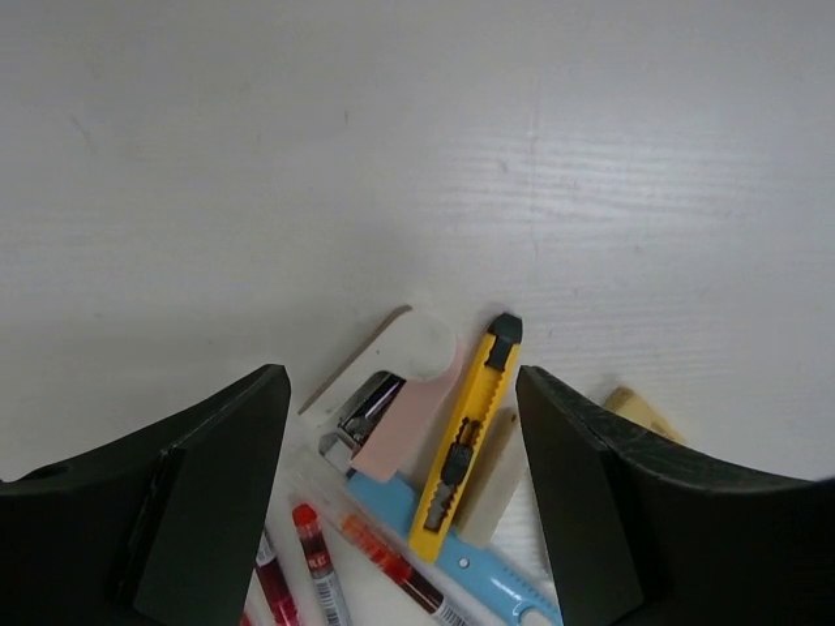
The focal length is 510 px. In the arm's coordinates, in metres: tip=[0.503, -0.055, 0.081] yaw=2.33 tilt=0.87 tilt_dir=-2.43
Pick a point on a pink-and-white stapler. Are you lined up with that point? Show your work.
Pink-and-white stapler: at (390, 385)
Going straight down, the gripper lands at: (398, 358)
Error right in the picture ≈ -0.003 m
Error up in the picture ≈ -0.009 m
Picture right, in the arm's axes = (cos(yaw), sin(yaw)) = (cos(2.33), sin(2.33)) = (-0.688, 0.725)
Picture up, in the arm's axes = (-sin(yaw), cos(yaw)) = (-0.725, -0.688)
Move = error right × picture right + error up × picture up = -0.003 × (-0.688, 0.725) + (-0.009) × (-0.725, -0.688) = (0.009, 0.004) m
Goal = tip + move = (0.503, -0.055) + (0.009, 0.004) = (0.512, -0.051) m
Distance to move = √(0.009² + 0.004²) = 0.010 m
Lined up (within 0.02 m)? 0.010 < 0.02, so yes
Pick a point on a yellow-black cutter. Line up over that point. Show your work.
Yellow-black cutter: at (463, 437)
Going straight down, the gripper lands at: (398, 358)
Error right in the picture ≈ 0.026 m
Error up in the picture ≈ -0.033 m
Picture right, in the arm's axes = (cos(yaw), sin(yaw)) = (cos(2.33), sin(2.33)) = (-0.688, 0.725)
Picture up, in the arm's axes = (-sin(yaw), cos(yaw)) = (-0.725, -0.688)
Move = error right × picture right + error up × picture up = 0.026 × (-0.688, 0.725) + (-0.033) × (-0.725, -0.688) = (0.006, 0.042) m
Goal = tip + move = (0.503, -0.055) + (0.006, 0.042) = (0.509, -0.013) m
Distance to move = √(0.006² + 0.042²) = 0.042 m
Lined up before moving (within 0.02 m)? 0.042 ≥ 0.02, so no
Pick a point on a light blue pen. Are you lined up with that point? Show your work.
Light blue pen: at (450, 556)
Going straight down, the gripper lands at: (398, 358)
Error right in the picture ≈ 0.021 m
Error up in the picture ≈ -0.084 m
Picture right, in the arm's axes = (cos(yaw), sin(yaw)) = (cos(2.33), sin(2.33)) = (-0.688, 0.725)
Picture up, in the arm's axes = (-sin(yaw), cos(yaw)) = (-0.725, -0.688)
Move = error right × picture right + error up × picture up = 0.021 × (-0.688, 0.725) + (-0.084) × (-0.725, -0.688) = (0.046, 0.073) m
Goal = tip + move = (0.503, -0.055) + (0.046, 0.073) = (0.549, 0.018) m
Distance to move = √(0.046² + 0.073²) = 0.086 m
Lined up (within 0.02 m)? 0.086 ≥ 0.02, so no
